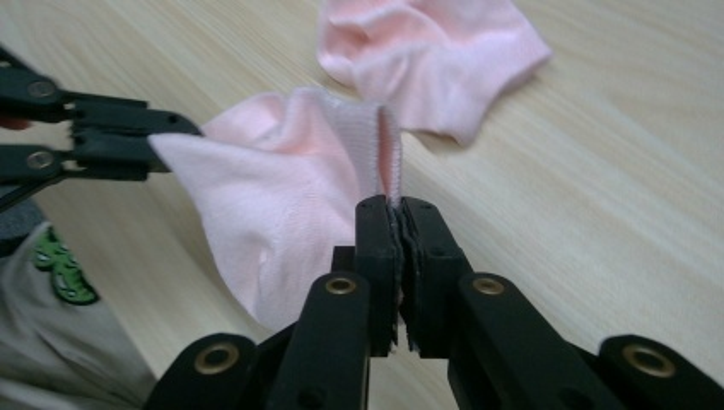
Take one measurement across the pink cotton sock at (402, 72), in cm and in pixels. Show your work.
Physical size ≈ 10.1 cm
Endpoints: (328, 72), (531, 72)
Size in pixels = 531 - 328 = 203 px
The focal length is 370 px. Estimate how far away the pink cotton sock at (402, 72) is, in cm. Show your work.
Distance from the camera = focal length × physical size / size in pixels = 370 × 10.1 / 203 = 18.4 cm
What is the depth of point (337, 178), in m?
0.118
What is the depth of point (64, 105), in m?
0.124
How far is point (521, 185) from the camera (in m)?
0.172
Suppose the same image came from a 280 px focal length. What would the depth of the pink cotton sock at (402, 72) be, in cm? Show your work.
Distance from the camera = focal length × physical size / size in pixels = 280 × 10.1 / 203 = 13.9 cm
